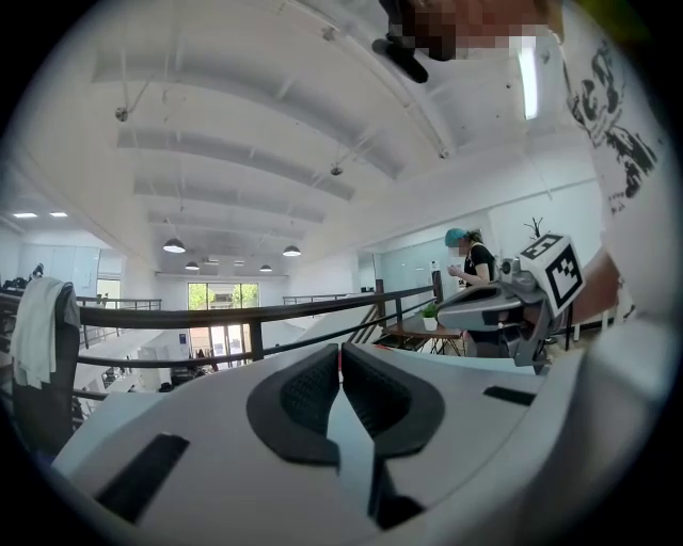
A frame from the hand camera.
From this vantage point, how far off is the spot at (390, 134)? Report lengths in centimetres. It's about 250.7cm away.
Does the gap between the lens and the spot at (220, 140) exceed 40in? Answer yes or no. yes
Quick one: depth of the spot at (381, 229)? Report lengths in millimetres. Depth: 4089mm.
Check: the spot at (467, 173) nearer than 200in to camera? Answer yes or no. yes
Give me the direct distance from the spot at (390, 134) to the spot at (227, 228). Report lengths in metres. I get 5.442m.
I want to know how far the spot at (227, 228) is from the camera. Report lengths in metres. 4.773m from the camera.
